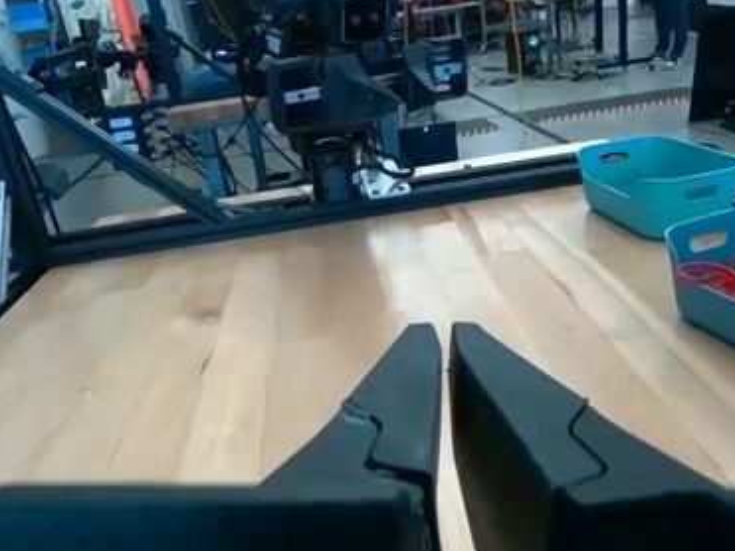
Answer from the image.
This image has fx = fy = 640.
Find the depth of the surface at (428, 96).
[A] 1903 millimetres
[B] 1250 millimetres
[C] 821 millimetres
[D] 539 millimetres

D

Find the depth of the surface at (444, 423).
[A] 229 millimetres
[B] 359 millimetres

B

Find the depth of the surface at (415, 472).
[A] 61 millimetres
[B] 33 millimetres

A

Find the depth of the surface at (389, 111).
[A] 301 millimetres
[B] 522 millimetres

B

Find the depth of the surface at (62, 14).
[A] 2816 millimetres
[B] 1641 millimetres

A

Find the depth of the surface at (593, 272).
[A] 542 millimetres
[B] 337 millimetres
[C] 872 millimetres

A

